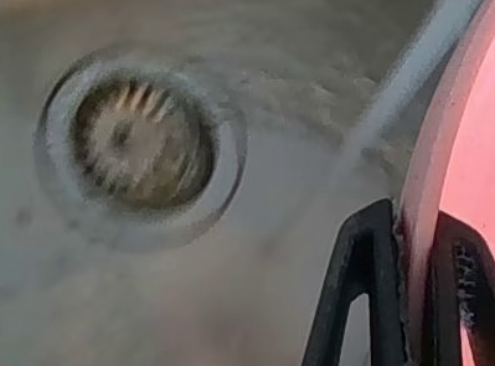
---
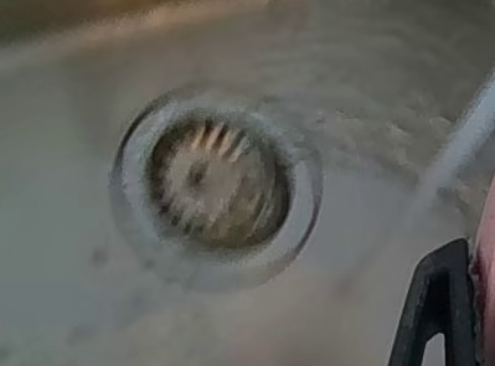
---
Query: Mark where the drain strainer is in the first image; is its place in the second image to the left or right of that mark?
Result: right
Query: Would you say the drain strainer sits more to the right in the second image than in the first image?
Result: yes
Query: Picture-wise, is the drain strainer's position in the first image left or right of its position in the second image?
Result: left
